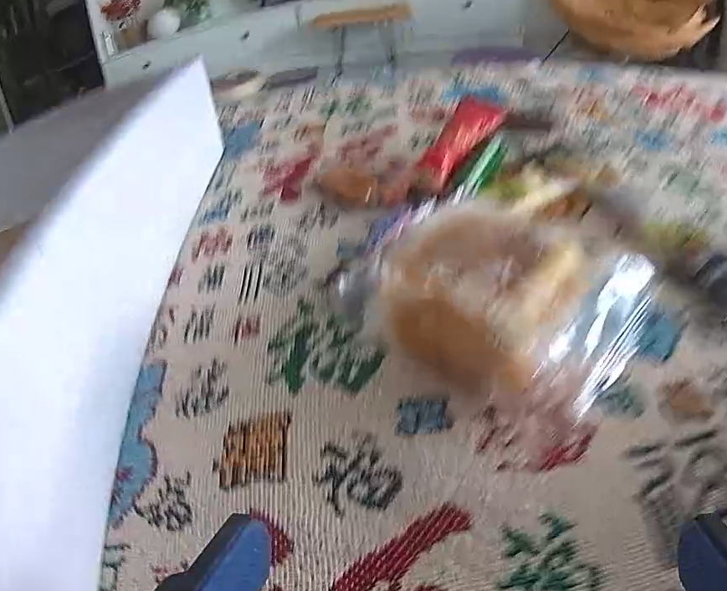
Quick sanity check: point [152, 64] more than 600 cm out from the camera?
No.

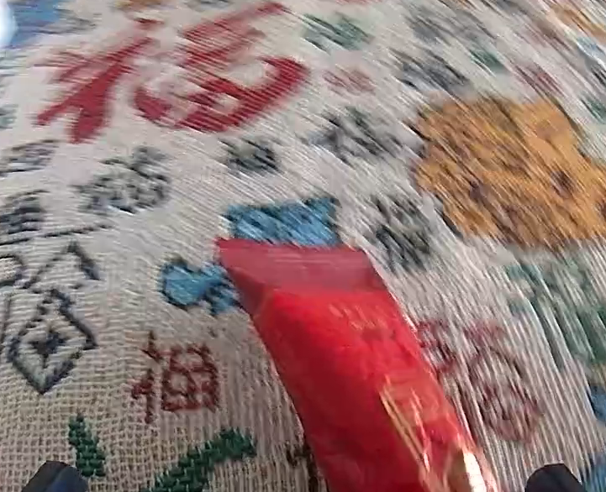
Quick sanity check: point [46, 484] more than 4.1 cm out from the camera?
Yes.

